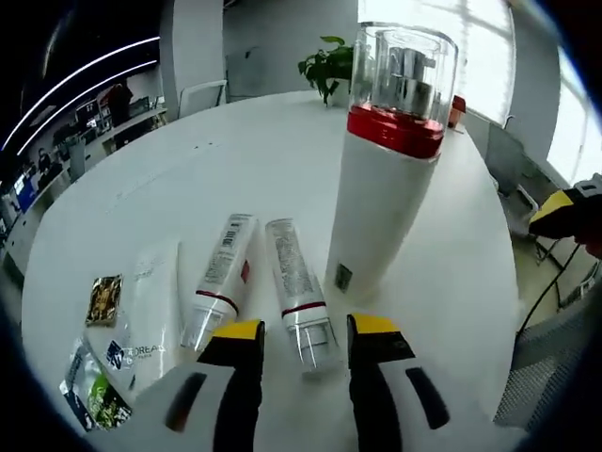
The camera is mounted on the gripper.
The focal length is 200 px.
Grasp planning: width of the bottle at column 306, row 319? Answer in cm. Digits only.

2.7

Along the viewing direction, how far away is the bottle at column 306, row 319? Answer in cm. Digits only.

10.8

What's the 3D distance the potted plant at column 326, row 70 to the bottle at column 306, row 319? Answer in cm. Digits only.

83.4

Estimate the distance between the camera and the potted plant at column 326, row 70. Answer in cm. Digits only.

60.4

